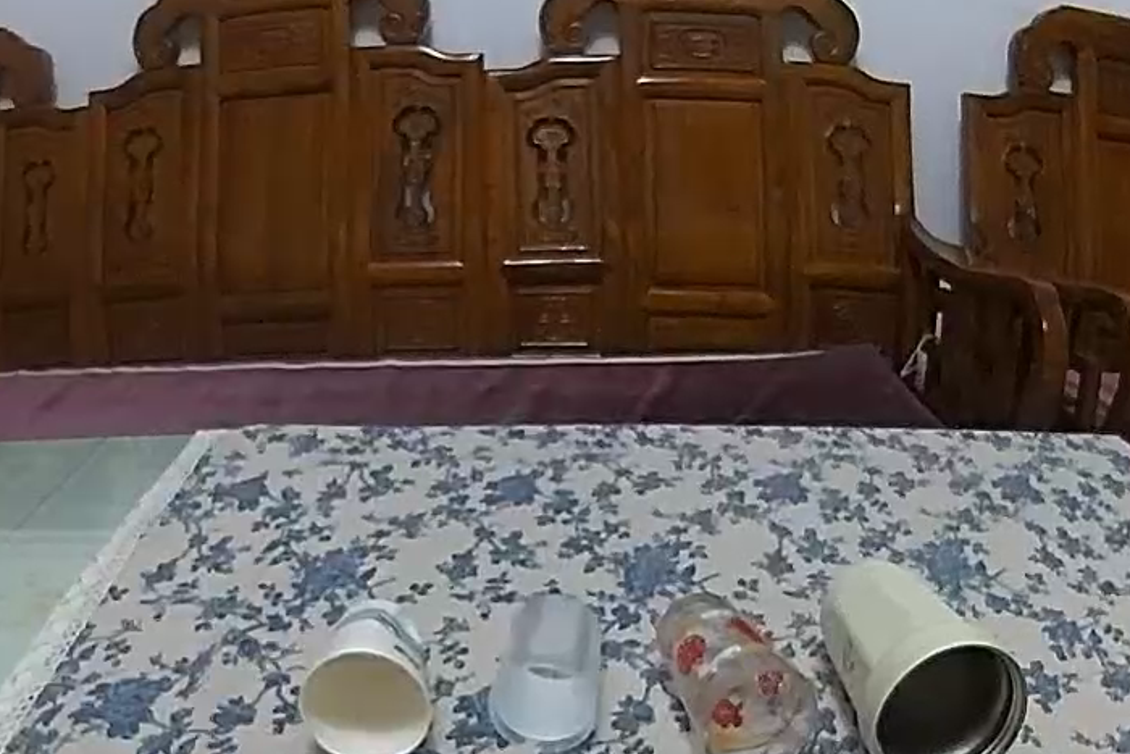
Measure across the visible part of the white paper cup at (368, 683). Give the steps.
Actual size: about 7.1 cm
Endpoints: (299, 697), (427, 673)
Apparent size = sqrt((427 - 299)^2 + (697 - 673)^2) = 130 px
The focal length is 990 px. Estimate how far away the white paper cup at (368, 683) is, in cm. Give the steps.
Distance from the camera = focal length * actual size / apparent size = 990 * 7.1 / 130 = 54.1 cm
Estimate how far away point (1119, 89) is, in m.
1.433
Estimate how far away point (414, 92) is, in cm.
151.1
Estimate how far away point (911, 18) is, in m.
1.456
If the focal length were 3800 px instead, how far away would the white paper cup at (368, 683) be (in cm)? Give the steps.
Distance from the camera = focal length * actual size / apparent size = 3800 * 7.1 / 130 = 207.5 cm
